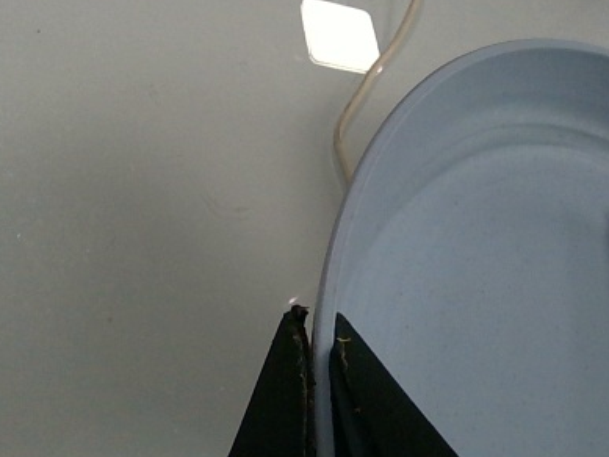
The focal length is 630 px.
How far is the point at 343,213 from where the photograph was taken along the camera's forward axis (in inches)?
4.01

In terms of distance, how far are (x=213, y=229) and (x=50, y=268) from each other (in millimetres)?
107

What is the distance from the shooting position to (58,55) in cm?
41.3

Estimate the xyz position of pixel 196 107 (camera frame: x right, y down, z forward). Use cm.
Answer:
(-7.9, -8.9, 44.7)

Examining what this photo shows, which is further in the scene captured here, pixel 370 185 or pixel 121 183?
pixel 121 183

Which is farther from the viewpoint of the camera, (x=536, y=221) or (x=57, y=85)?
(x=57, y=85)

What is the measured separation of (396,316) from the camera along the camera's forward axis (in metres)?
0.129

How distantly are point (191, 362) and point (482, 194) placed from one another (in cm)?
24.5

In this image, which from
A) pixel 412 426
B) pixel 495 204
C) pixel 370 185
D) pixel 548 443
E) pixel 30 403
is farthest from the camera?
pixel 30 403

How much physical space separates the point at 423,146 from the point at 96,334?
25.8 centimetres

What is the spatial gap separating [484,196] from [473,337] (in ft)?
0.119

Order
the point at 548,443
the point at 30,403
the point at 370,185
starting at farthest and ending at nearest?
the point at 30,403
the point at 548,443
the point at 370,185

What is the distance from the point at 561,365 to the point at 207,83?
370 mm

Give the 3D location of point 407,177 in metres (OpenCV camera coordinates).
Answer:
(0.022, -0.011, 0.136)

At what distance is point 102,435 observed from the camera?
1.048ft

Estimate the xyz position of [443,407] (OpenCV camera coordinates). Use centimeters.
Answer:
(2.6, 3.4, 12.6)

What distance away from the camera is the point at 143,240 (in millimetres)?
378

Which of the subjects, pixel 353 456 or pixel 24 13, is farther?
pixel 24 13

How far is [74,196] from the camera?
14.57 inches

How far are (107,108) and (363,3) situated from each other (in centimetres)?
30.0

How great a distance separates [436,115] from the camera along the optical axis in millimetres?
132

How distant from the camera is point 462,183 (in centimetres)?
15.2

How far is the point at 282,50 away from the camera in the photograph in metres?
0.515
